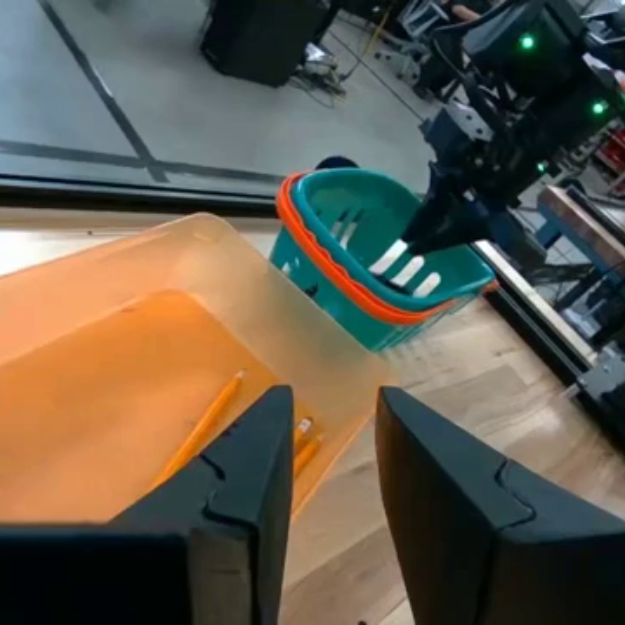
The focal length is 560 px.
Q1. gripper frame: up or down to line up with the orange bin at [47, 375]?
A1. down

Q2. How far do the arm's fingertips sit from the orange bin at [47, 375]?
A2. 26.7 centimeters

